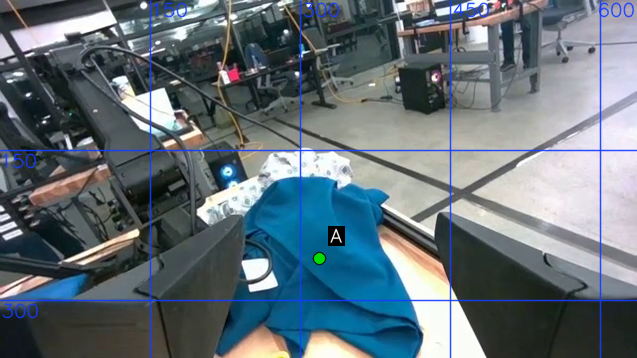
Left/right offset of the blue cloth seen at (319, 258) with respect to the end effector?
Left by 0.8 cm.
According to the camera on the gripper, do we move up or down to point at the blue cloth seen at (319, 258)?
Down.
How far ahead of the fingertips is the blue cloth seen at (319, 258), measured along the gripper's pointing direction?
28.8 cm.
